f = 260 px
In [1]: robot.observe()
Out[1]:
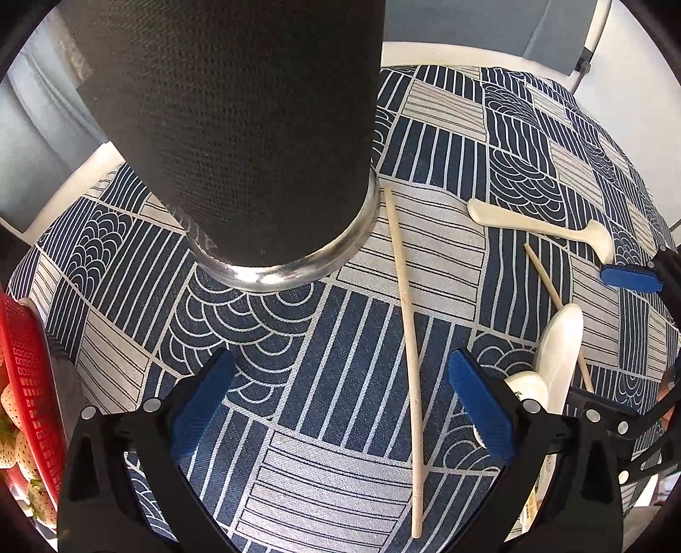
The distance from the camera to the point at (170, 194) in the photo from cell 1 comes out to 7.0 cm.
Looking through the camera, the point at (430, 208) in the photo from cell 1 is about 14.2 cm away.
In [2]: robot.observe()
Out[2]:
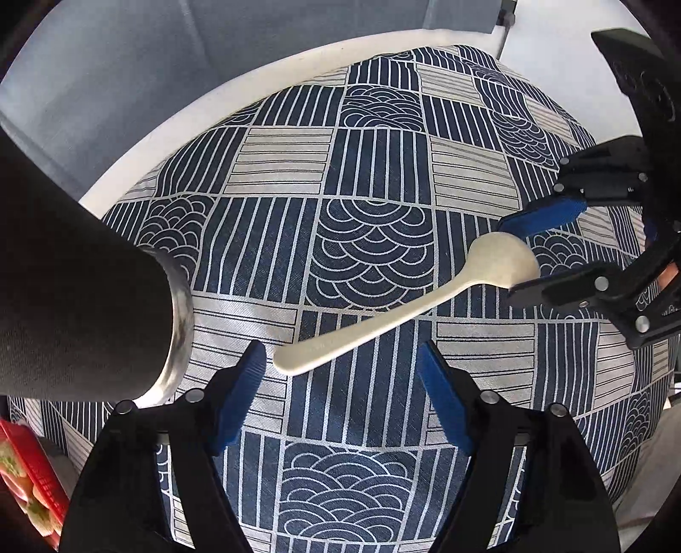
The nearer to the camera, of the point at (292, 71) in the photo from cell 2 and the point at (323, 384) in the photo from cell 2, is the point at (323, 384) in the photo from cell 2.
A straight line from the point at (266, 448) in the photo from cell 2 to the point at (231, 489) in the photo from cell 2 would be 4.2 cm long.
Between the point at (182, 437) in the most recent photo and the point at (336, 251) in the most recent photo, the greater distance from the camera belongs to the point at (336, 251) in the most recent photo.
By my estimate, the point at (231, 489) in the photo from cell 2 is 10.8 cm from the camera.
